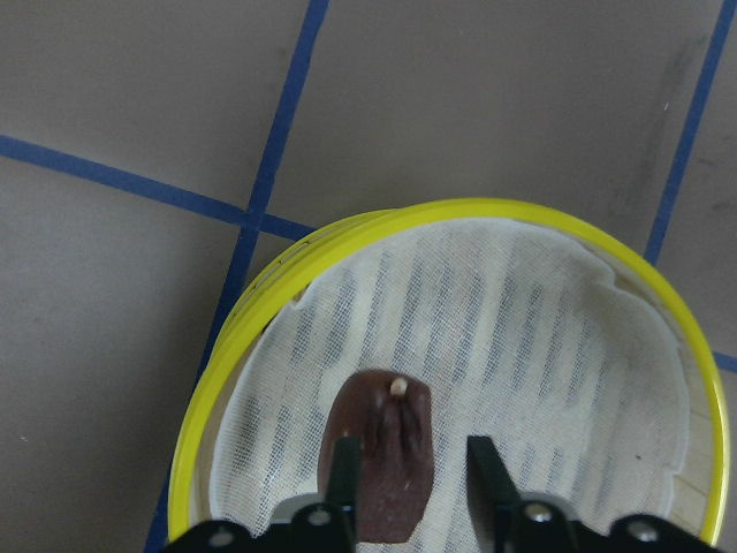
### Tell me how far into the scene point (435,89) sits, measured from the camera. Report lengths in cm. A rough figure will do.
The camera is separated from point (435,89) by 31 centimetres.

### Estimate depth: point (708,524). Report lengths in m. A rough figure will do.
The distance from the camera to point (708,524) is 0.22 metres.

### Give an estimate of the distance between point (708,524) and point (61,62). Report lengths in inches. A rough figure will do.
The real-world distance between point (708,524) and point (61,62) is approximately 15 inches.

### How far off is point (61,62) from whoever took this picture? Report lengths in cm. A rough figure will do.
From the viewpoint of this photo, point (61,62) is 27 centimetres away.

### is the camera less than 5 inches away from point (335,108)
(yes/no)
No.

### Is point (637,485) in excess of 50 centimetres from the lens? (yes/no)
No.

